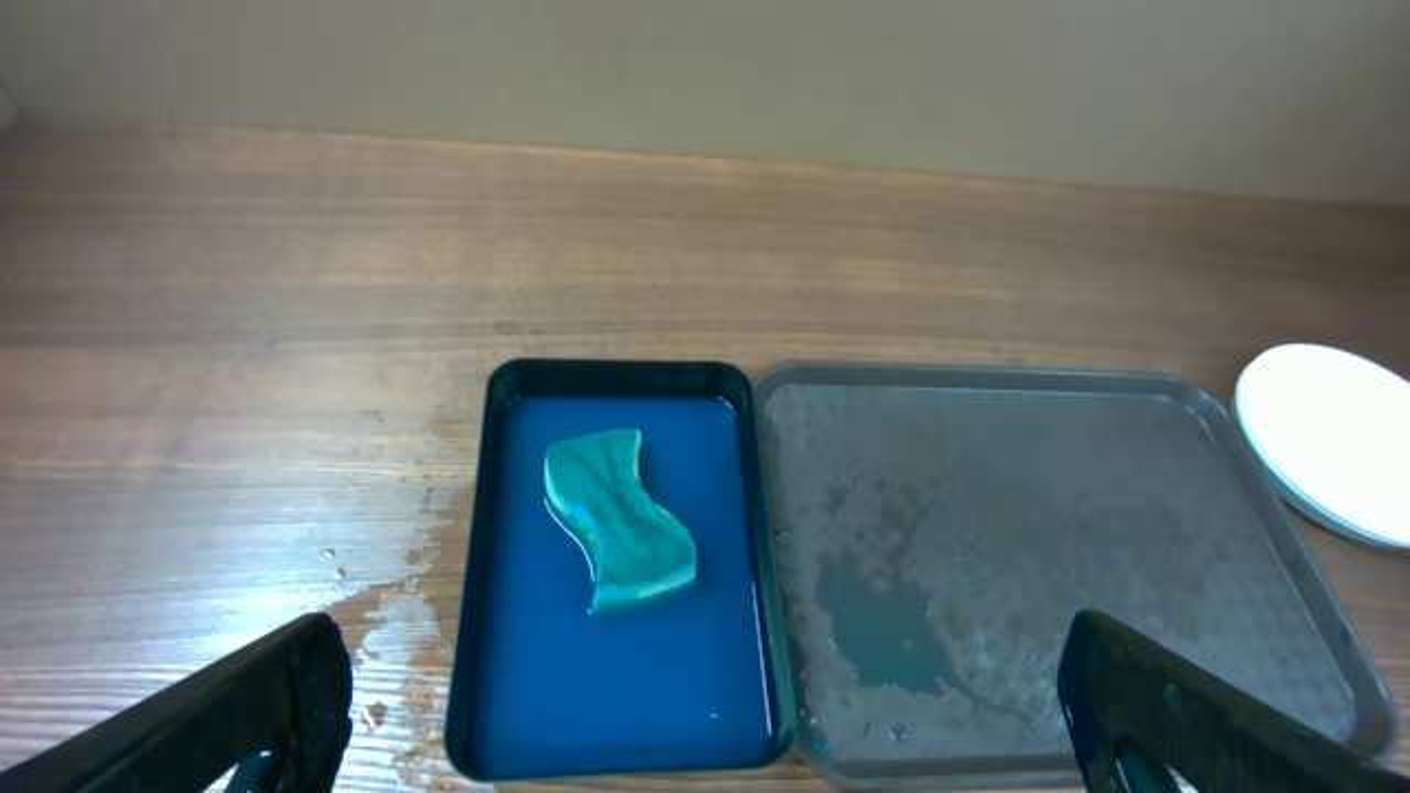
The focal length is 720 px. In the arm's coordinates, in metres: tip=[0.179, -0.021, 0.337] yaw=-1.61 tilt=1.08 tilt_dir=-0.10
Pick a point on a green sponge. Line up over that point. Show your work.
Green sponge: at (633, 538)
Where the gripper would land: below the picture
Offset right in the picture ≈ -0.009 m
Offset up in the picture ≈ 0.162 m
Picture right, in the arm's axes = (cos(yaw), sin(yaw)) = (cos(-1.61), sin(-1.61)) = (-0.039, -0.999)
Picture up, in the arm's axes = (-sin(yaw), cos(yaw)) = (0.999, -0.039)
Move = offset right * picture right + offset up * picture up = -0.009 * (-0.039, -0.999) + 0.162 * (0.999, -0.039) = (0.162, 0.003) m
Goal = tip + move = (0.179, -0.021) + (0.162, 0.003) = (0.341, -0.018) m
Distance to move = sqrt(0.162^2 + 0.003^2) = 0.162 m
Already lined up (within 0.02 m)? 0.162 >= 0.02, so no
